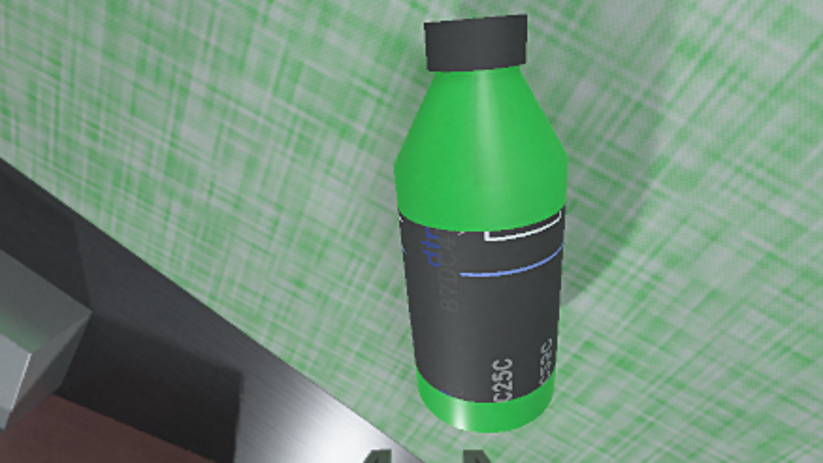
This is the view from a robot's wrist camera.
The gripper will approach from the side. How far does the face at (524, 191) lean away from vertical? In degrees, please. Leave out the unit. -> 58
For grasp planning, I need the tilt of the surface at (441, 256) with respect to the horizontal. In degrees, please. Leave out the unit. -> 19
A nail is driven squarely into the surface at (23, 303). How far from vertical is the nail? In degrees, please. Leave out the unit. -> 90
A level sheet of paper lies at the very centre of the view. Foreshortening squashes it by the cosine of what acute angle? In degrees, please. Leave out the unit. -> 29
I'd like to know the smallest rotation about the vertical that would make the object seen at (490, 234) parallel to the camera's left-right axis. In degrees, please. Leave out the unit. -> 85
